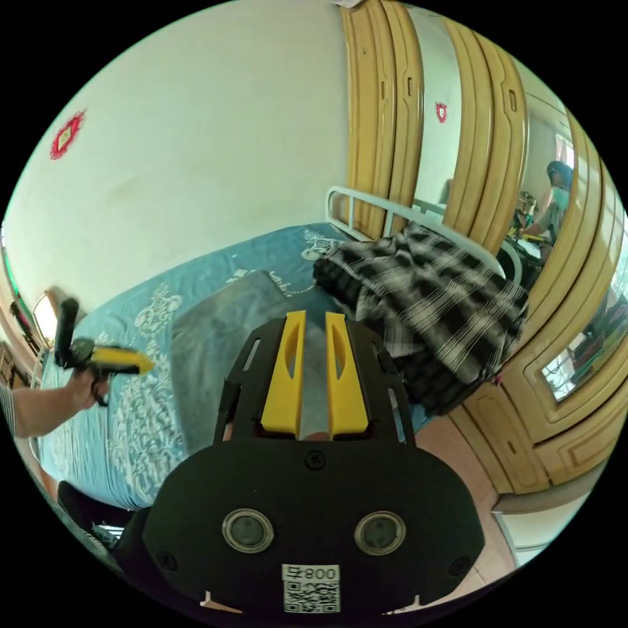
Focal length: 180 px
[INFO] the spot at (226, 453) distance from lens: 4 cm
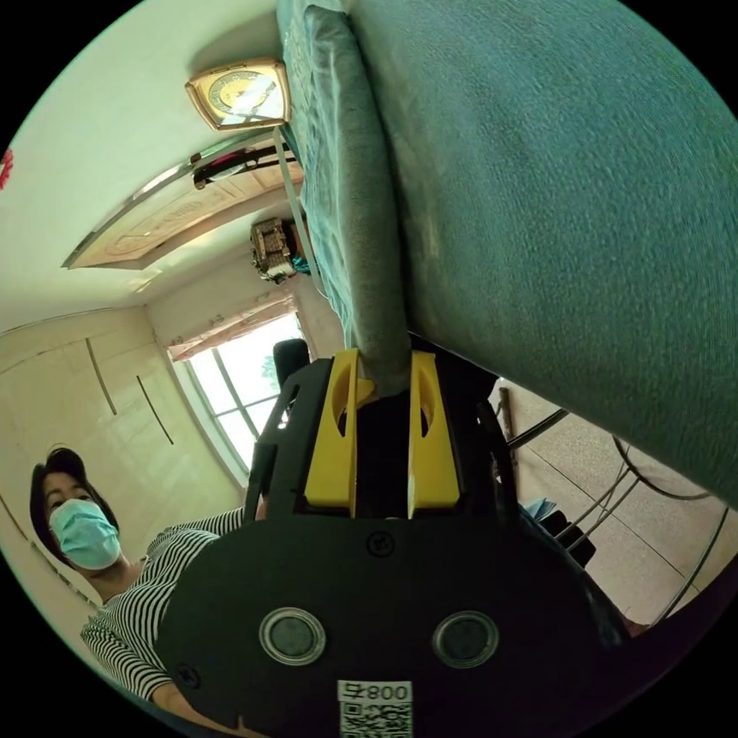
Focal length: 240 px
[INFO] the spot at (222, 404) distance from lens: 372 cm
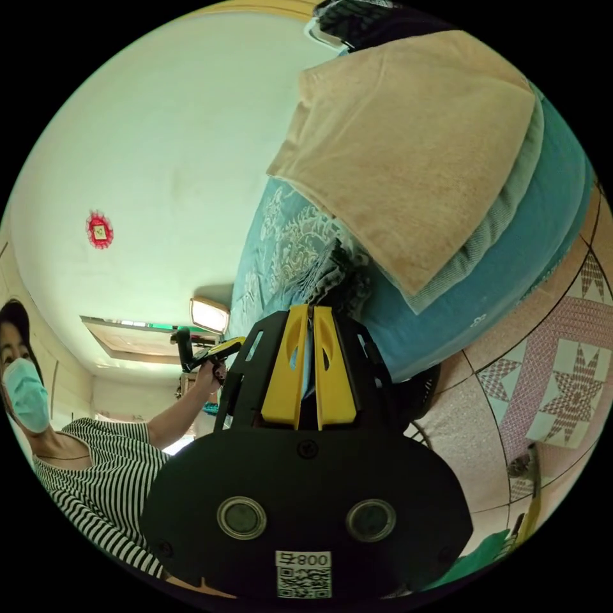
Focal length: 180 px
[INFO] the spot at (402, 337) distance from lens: 19 cm
